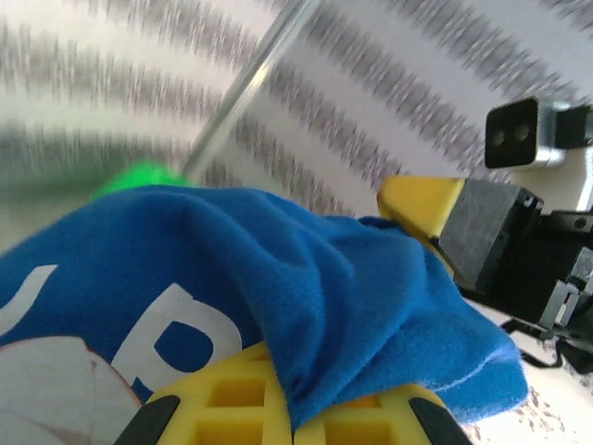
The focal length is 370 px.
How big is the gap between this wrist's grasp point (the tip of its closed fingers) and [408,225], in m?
0.120

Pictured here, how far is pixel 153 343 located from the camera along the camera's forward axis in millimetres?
90

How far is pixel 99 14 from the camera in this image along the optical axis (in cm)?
47.2

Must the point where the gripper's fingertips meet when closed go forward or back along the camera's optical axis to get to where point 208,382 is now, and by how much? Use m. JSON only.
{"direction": "back", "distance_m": 0.024}

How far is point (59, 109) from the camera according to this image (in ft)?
1.743

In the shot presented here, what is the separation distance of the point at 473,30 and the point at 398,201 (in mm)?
593

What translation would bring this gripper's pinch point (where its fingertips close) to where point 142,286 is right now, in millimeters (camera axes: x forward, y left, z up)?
(2, 40, 18)

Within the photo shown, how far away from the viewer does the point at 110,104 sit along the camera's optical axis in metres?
0.594

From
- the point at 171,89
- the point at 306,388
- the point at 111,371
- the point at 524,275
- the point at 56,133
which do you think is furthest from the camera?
the point at 171,89

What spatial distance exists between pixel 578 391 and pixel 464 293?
2.121 ft

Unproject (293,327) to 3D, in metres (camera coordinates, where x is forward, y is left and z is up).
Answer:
(0.074, -0.001, -0.021)

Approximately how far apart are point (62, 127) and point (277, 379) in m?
0.627

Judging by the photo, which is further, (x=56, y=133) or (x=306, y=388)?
(x=56, y=133)

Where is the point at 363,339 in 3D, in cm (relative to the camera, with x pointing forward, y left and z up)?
(7.1, -1.4, -2.2)

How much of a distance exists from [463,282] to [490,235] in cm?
2.8

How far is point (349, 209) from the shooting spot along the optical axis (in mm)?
759

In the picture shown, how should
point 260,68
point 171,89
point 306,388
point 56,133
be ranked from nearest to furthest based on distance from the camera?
1. point 306,388
2. point 56,133
3. point 171,89
4. point 260,68

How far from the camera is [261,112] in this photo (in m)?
0.804

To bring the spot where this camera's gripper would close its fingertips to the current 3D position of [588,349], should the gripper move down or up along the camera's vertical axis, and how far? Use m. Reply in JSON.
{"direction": "down", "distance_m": 0.042}

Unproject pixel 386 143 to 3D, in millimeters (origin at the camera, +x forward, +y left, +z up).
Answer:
(708, -188, 160)

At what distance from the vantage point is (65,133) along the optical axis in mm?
569

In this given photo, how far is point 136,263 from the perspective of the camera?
0.098 meters

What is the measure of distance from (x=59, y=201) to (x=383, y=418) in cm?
66.9

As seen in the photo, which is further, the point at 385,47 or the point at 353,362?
the point at 385,47

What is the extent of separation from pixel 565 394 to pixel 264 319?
80.9cm

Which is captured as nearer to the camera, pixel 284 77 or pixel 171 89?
pixel 171 89

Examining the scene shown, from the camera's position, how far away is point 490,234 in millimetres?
187
